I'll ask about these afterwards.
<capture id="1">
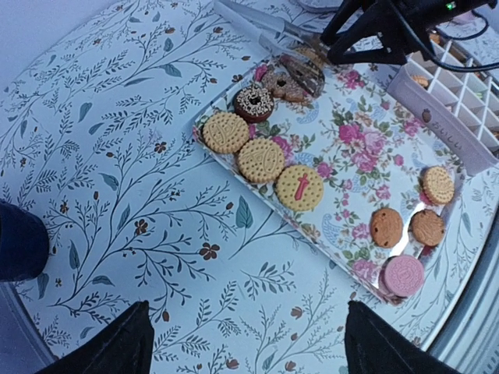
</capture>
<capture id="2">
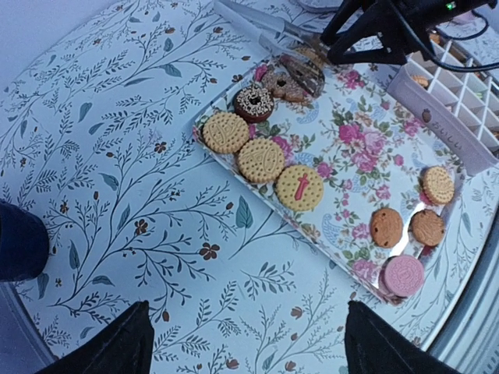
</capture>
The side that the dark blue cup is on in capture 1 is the left.
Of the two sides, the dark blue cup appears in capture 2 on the left.
